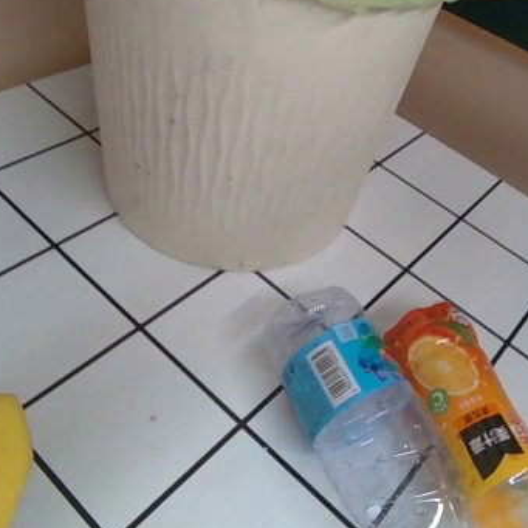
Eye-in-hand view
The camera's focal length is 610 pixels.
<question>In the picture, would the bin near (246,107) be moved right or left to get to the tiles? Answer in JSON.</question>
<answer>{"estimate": "left"}</answer>
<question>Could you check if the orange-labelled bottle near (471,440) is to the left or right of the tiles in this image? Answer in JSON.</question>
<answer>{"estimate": "right"}</answer>
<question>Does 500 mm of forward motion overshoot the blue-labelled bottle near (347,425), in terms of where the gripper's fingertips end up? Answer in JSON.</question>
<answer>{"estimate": true}</answer>
